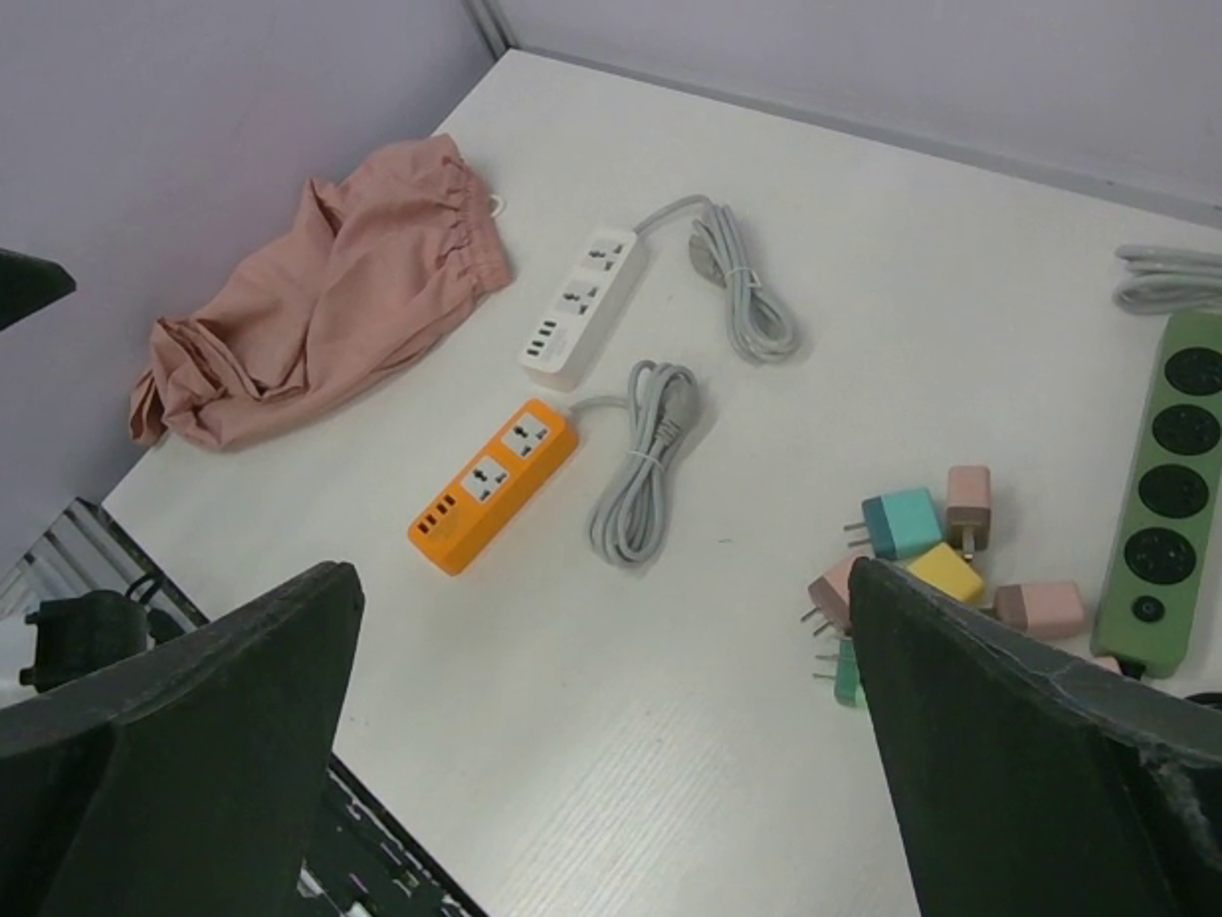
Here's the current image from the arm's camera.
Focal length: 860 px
If the camera image were flipped horizontally, on which side of the pale pink plug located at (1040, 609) would the orange socket strip appear, right or left?

right

If you stood in front of the camera, facing it, which way, left or right, would you turn your head to look straight at the pale pink plug?

left

